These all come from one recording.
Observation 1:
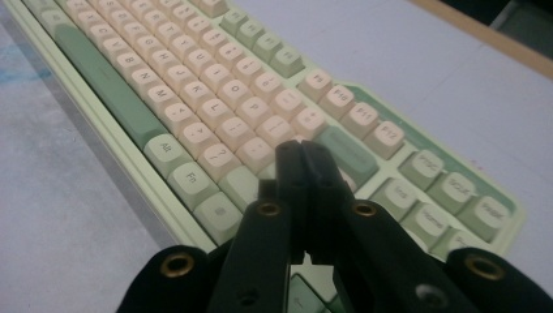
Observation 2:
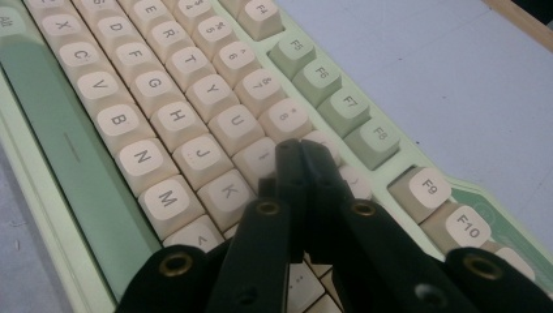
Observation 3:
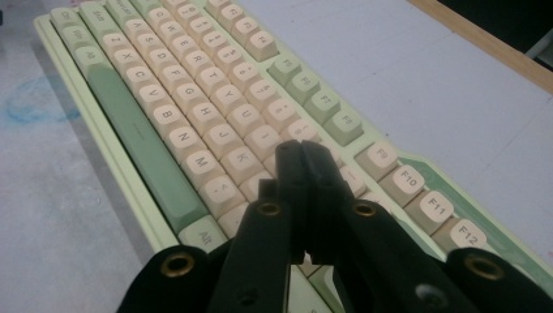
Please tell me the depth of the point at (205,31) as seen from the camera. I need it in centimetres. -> 20.1 cm
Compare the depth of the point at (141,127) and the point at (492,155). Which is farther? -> the point at (492,155)
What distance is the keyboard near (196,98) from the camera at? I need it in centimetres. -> 17.0 cm
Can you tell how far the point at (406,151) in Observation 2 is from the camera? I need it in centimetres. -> 12.6 cm
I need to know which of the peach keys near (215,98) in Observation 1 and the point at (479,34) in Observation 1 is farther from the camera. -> the point at (479,34) in Observation 1
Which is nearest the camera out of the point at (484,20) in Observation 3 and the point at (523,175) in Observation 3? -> the point at (523,175) in Observation 3
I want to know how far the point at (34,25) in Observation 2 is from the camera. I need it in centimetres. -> 12.6 cm
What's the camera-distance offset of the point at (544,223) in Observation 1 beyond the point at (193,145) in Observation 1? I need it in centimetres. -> 4.1 cm
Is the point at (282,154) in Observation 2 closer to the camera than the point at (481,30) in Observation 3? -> yes
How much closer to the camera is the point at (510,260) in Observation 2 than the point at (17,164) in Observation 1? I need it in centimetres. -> 6.9 cm
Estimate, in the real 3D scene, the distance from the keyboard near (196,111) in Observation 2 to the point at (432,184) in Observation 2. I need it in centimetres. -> 10.1 cm
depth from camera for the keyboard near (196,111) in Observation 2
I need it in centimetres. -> 12.2 cm
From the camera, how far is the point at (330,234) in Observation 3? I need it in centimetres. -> 8.0 cm
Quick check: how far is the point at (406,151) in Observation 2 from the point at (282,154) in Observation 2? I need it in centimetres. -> 6.5 cm
